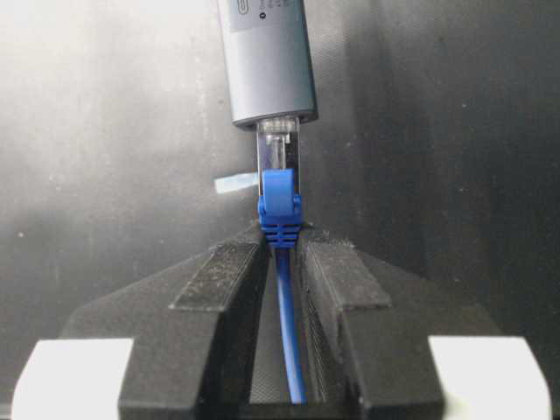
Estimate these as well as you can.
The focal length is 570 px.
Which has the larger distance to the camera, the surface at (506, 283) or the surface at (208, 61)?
the surface at (208, 61)
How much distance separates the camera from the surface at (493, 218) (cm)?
approx. 22.0 centimetres
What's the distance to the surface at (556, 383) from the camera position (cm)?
approx. 20.5 centimetres
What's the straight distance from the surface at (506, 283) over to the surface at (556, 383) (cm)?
approx. 3.9 centimetres
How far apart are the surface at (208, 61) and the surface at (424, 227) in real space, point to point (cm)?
approx. 11.7 centimetres
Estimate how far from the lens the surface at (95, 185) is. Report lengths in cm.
approx. 24.9 centimetres
